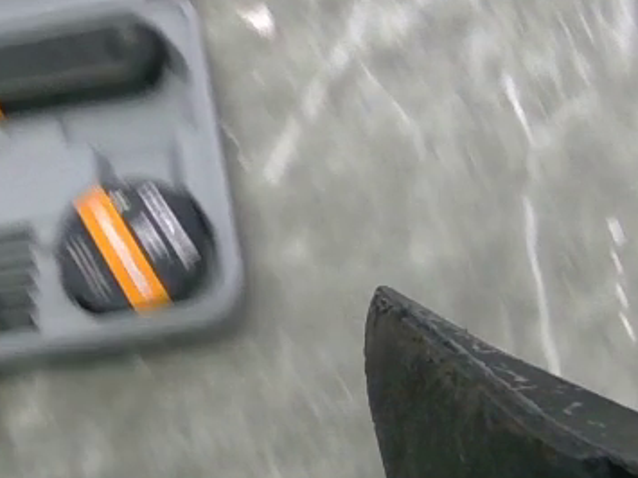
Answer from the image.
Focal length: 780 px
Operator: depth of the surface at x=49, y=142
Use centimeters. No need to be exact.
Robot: 24 cm
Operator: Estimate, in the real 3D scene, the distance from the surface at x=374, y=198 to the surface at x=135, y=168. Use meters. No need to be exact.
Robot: 0.08 m
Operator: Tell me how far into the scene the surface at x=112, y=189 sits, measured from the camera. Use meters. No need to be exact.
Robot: 0.23 m
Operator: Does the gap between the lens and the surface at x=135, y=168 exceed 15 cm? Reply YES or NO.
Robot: YES
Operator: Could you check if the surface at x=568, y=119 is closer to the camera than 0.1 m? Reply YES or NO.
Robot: NO
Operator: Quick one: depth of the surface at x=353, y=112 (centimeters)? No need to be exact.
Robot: 26 cm
